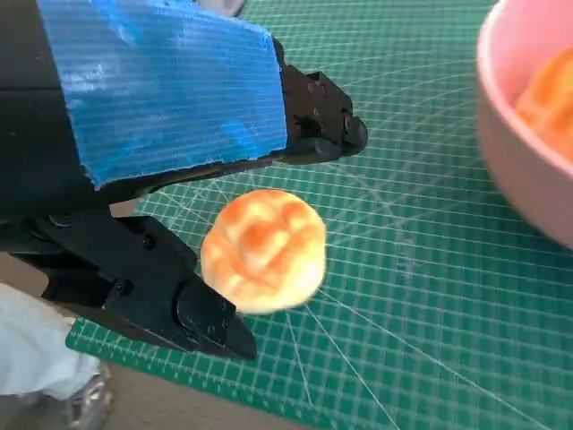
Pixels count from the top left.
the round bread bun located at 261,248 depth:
19 cm
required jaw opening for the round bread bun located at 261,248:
7 cm
